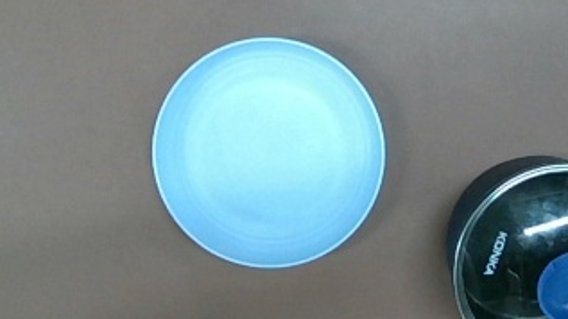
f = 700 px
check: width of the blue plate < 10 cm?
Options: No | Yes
No
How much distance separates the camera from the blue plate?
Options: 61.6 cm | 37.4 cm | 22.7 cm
61.6 cm
